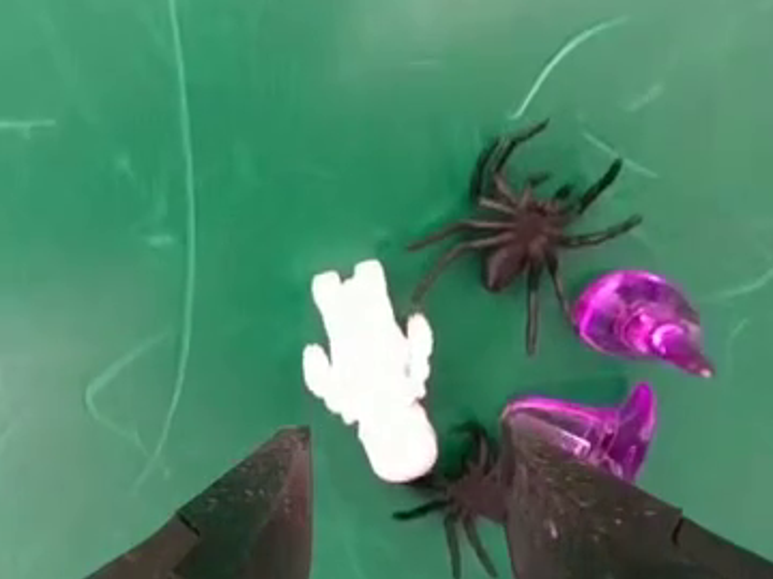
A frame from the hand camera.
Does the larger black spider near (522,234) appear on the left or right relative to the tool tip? right
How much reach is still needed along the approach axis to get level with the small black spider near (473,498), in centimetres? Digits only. 1.3
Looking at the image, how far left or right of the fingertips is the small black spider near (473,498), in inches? right: 0.5
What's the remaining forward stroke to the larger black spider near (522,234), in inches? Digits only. 0.4
